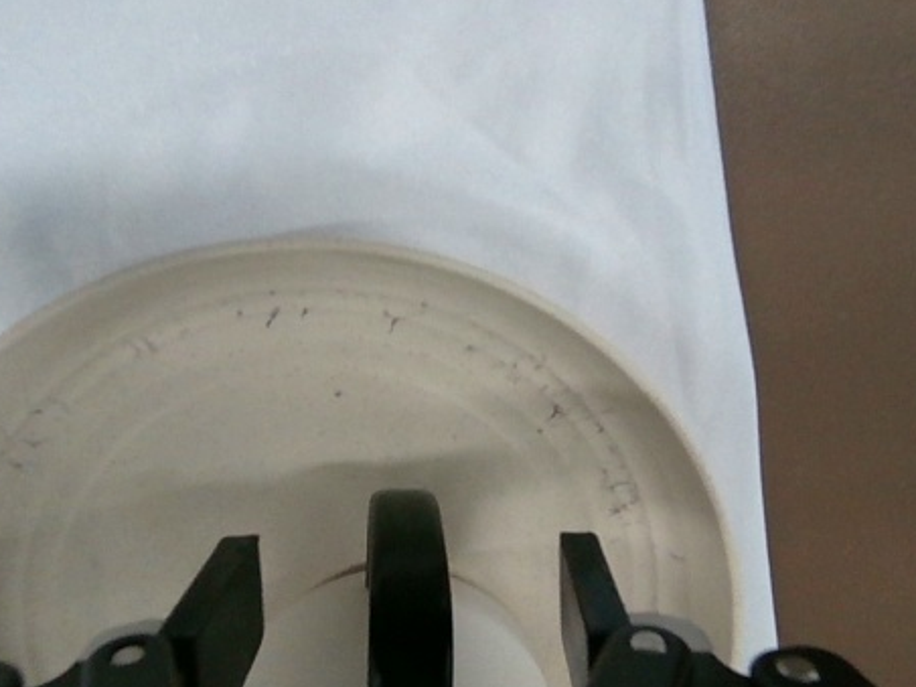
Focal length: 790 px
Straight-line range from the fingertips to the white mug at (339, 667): 6 cm.
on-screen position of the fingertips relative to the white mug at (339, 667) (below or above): Above.
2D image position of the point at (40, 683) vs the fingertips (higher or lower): Lower.
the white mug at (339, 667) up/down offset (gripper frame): Down 4 cm.
